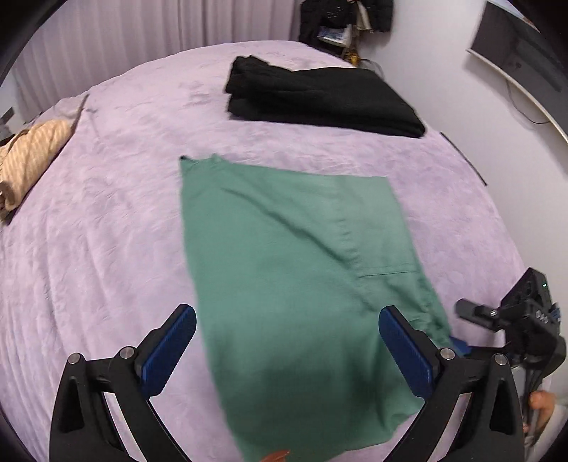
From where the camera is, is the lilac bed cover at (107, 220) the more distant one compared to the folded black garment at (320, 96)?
Nope
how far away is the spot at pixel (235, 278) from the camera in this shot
0.221 meters
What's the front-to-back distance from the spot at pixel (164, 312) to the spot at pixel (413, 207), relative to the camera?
0.089 meters
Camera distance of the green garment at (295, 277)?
0.228 meters
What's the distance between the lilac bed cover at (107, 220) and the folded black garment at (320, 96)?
0.425 meters
